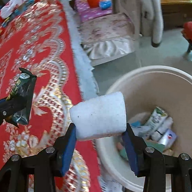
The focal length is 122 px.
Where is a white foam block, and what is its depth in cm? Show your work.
Location: (98, 115)
Endpoints: (74, 124), (125, 111)
Apparent size = sqrt((125 - 74)^2 + (124 - 111)^2) = 53 px
True size: about 5.0 cm
Distance from the camera = focal length * true size / apparent size = 122 * 5.0 / 53 = 11.5 cm
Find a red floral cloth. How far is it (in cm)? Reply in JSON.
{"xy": [34, 50], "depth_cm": 34.9}
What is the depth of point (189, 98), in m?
0.235
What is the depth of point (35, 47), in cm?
35.5
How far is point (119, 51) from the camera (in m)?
0.681
